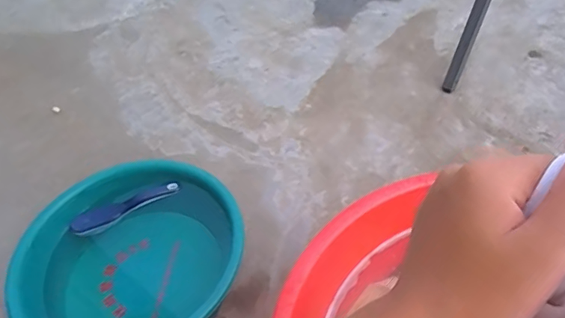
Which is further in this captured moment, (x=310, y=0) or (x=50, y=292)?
(x=310, y=0)

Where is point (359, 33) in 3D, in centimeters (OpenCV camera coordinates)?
(20.5, -33.4, 127.6)

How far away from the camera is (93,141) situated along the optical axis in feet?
3.618

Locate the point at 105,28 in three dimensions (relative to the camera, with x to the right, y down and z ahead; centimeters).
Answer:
(-50.8, -37.7, 140.5)

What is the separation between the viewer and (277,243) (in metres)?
0.876

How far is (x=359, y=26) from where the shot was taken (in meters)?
1.294

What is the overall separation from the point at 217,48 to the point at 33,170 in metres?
0.541

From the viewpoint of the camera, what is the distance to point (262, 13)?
138.0cm

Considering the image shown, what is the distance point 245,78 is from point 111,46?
431mm

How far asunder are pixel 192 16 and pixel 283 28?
10.92 inches

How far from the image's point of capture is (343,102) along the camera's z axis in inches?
43.53

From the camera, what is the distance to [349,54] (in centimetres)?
122.4

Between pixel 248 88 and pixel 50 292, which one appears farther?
pixel 248 88

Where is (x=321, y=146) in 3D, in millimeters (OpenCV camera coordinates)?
(84, -27, 1032)

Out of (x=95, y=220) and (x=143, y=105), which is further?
(x=143, y=105)

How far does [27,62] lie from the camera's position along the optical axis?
129.8cm

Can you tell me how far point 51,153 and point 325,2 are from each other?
2.728 feet

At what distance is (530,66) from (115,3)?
1.162 m

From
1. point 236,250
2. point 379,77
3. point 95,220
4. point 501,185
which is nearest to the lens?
point 501,185

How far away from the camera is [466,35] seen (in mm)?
1044

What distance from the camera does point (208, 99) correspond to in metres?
1.153

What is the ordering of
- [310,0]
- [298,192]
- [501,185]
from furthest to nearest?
[310,0], [298,192], [501,185]

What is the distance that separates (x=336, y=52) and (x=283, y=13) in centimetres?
24.4
